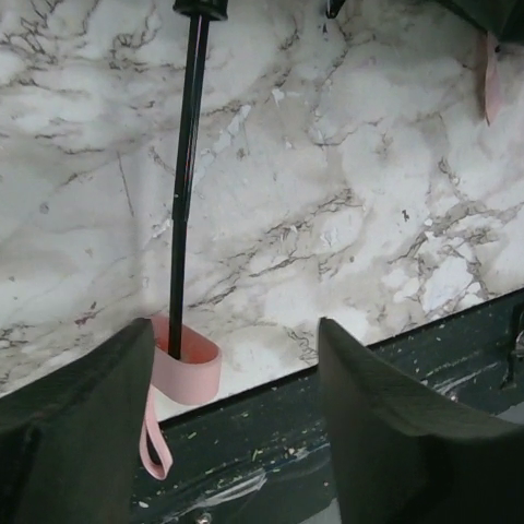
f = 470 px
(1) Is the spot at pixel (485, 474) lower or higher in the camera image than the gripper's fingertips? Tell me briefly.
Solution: The spot at pixel (485, 474) is lower in the camera image.
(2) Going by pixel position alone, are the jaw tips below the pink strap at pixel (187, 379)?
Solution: No.
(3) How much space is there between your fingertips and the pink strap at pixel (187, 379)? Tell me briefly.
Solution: approx 77 millimetres
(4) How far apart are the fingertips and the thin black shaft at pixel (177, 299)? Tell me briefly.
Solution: Around 80 millimetres to the thin black shaft at pixel (177, 299).
